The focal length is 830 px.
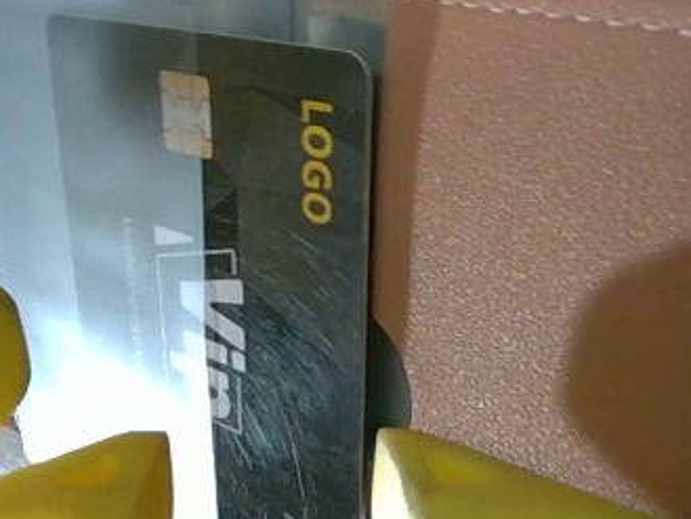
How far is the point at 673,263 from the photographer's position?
3.50 inches

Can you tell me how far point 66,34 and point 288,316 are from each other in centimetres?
5.3

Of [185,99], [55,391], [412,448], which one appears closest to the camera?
[412,448]

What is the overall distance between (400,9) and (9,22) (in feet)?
0.217

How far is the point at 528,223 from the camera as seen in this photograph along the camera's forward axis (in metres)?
0.096

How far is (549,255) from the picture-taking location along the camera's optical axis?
0.096m

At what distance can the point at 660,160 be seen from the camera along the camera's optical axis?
86mm

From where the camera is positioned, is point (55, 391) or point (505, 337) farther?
point (55, 391)

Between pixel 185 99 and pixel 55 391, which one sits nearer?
pixel 185 99

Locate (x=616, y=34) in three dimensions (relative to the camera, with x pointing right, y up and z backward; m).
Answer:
(0.027, 0.023, -0.084)

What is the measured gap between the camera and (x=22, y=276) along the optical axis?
147 mm

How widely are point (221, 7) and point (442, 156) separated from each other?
35 mm

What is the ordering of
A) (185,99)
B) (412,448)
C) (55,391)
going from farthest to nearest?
1. (55,391)
2. (185,99)
3. (412,448)

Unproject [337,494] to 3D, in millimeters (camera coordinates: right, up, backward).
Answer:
(-1, -34, -124)

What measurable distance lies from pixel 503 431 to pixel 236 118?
5.2 cm

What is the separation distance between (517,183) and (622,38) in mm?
20

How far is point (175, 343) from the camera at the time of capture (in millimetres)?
129

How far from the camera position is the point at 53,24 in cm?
11.8

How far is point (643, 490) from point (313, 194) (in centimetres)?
5.1

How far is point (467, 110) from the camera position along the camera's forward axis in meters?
0.095

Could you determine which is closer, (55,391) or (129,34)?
(129,34)

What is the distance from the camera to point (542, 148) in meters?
0.092

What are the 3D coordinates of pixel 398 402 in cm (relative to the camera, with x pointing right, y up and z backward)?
(0.7, -1.9, -11.6)
